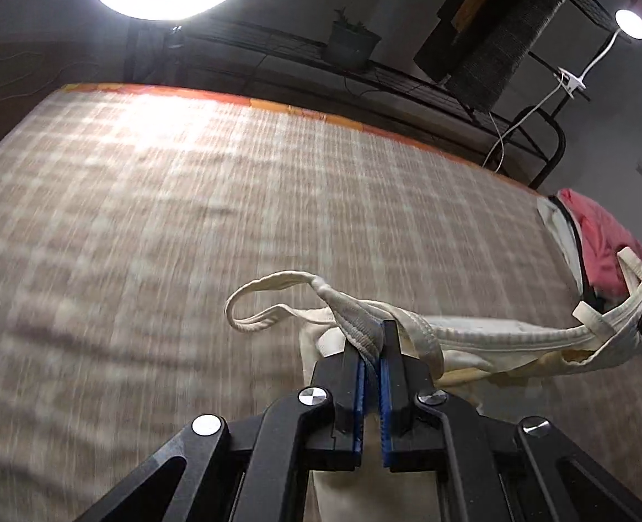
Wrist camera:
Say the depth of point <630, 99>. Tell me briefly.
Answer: The estimated depth of point <630, 99> from the camera is 877 mm.
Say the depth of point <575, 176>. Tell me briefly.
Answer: The estimated depth of point <575, 176> from the camera is 1233 mm.
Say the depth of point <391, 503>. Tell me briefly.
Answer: The estimated depth of point <391, 503> from the camera is 163 mm.
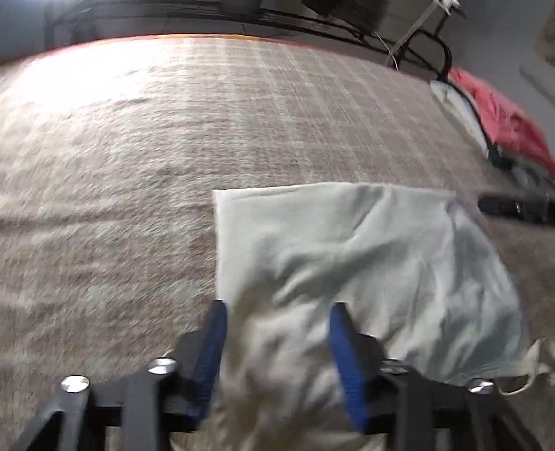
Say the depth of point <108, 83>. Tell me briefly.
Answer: The estimated depth of point <108, 83> from the camera is 266 mm.
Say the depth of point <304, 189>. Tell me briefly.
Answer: The estimated depth of point <304, 189> from the camera is 198 mm.
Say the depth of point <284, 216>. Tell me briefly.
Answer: The estimated depth of point <284, 216> from the camera is 182 mm.
